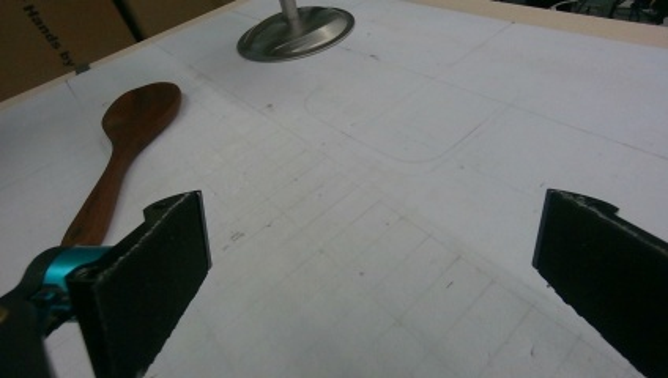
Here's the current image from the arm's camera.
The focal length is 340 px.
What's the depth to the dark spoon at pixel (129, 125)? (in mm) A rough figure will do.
311mm or so.
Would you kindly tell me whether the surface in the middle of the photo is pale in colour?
Yes, the surface is pale.
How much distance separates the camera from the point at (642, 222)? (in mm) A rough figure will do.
It's 173mm away.
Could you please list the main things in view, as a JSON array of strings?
["wooden spoon", "shiny round metal disc with an upright rod", "brown cardboard with printed text", "white surface with faint lines", "two black gripper jaws"]
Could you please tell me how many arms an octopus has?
An octopus has eight arms.
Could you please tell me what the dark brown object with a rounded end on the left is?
It is a wooden spoon.
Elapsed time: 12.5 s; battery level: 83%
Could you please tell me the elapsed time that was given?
The elapsed time is 12.5 s.
